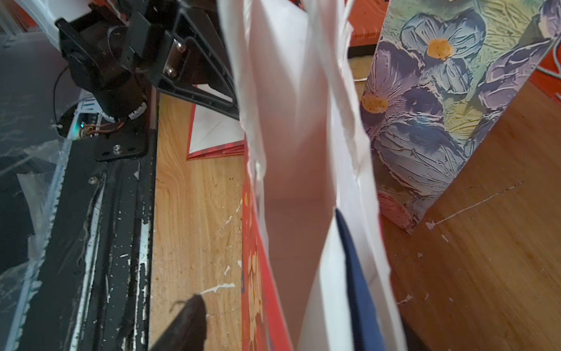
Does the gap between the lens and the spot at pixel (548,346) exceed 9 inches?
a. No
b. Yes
b
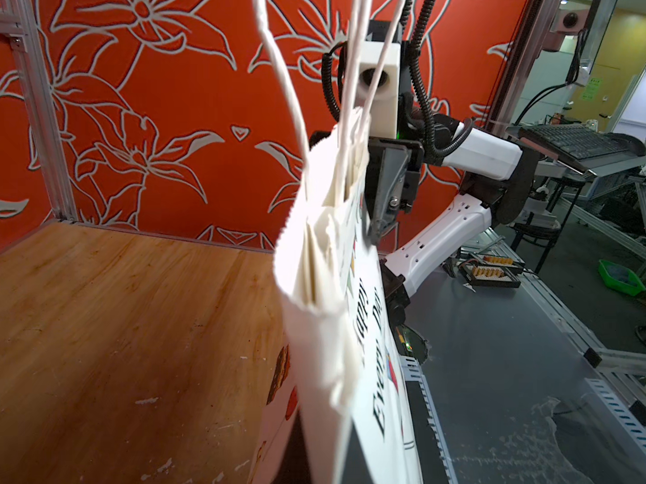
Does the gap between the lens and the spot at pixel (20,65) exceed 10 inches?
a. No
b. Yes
b
